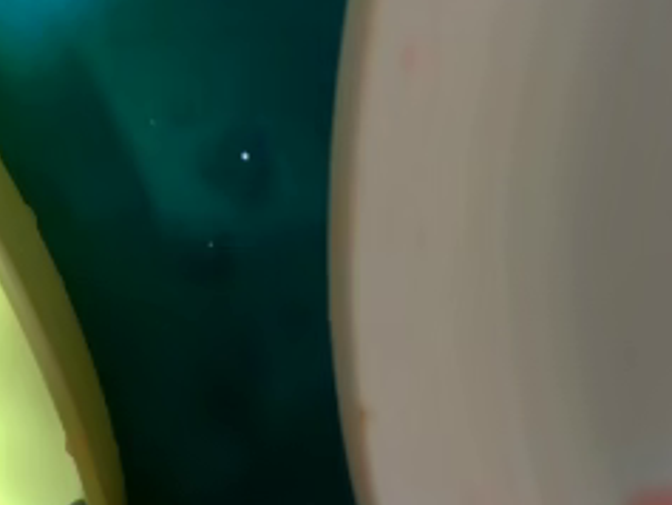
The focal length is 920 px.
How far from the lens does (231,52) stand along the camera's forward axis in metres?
0.081

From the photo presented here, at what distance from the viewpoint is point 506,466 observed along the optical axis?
0.259 feet

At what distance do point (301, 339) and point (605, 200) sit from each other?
0.030 m

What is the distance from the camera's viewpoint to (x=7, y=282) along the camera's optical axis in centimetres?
8.4

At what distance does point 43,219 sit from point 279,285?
0.079 ft

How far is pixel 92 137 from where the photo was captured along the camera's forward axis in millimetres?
85

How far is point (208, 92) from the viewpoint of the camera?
8.2cm

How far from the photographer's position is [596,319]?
0.249 ft

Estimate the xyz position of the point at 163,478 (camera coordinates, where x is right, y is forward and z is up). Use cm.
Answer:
(-1.8, 9.4, -2.3)

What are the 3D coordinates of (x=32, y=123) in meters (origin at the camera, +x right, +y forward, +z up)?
(-0.029, 0.085, 0.012)

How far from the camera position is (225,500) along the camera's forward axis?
0.094 m

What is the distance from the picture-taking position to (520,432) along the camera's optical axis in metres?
0.078

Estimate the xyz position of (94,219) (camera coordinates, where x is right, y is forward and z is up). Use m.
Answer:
(-0.023, 0.087, 0.003)

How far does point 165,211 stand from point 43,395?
0.023 m

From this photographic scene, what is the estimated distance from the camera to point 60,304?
88 mm

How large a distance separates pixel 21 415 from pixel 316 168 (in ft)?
0.127
